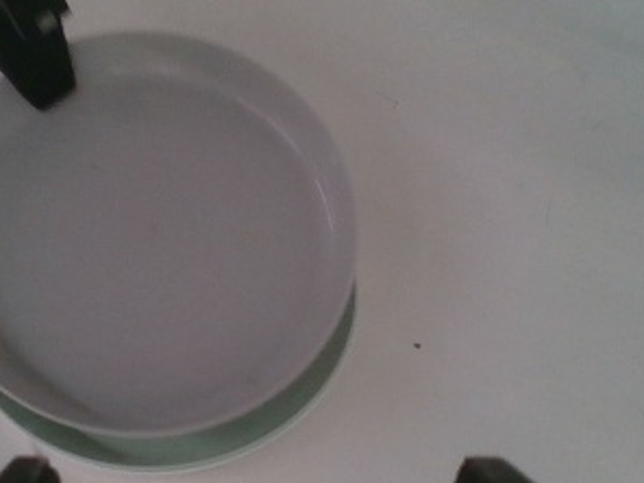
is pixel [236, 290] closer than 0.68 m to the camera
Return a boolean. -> true
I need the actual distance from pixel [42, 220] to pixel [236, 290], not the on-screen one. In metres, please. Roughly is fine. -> around 0.10 m
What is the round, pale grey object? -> It is a shallow plate or dish.
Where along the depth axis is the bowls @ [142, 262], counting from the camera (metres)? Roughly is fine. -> around 0.46 m
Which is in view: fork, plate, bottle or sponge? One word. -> Plate
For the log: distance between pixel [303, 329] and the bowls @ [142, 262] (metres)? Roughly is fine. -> around 0.08 m
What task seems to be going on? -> A gripper seems to be picking up or stacking round dishes.
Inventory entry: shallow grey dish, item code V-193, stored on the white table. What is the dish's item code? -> V-193
